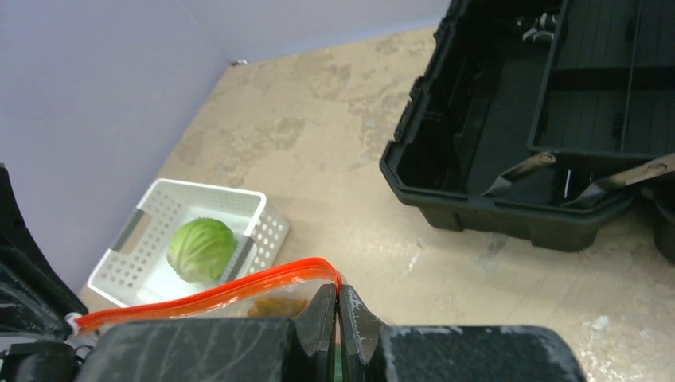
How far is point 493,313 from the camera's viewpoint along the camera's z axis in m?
0.352

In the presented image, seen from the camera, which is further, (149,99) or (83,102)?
(149,99)

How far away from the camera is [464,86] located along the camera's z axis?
19.09 inches

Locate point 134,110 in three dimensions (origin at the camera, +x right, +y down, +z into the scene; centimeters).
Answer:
(-48.3, -19.7, 79.0)

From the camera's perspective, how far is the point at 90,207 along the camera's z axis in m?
0.731

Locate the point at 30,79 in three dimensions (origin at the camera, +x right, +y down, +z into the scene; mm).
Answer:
(-581, -215, 635)

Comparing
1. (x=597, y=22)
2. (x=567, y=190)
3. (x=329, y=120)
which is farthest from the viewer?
(x=329, y=120)

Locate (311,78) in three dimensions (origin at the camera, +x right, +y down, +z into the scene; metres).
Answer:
(-0.069, -0.252, 0.743)

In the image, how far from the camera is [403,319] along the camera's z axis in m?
0.390

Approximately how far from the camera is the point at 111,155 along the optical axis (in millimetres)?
759

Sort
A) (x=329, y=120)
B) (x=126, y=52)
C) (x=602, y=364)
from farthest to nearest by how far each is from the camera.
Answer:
(x=126, y=52) > (x=329, y=120) > (x=602, y=364)

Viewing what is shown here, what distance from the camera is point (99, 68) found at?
0.725m

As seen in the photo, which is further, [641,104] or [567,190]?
[567,190]

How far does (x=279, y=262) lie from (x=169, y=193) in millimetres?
284

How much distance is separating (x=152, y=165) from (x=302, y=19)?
1.629 ft

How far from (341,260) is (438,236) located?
0.434 ft

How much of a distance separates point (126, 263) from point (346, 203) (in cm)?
40.5

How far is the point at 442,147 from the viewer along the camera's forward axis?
423 millimetres

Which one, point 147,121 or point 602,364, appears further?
point 147,121

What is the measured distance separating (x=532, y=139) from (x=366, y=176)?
287 mm

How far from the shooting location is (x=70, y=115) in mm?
688

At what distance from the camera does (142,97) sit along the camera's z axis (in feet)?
2.637

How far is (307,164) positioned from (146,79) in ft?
1.654
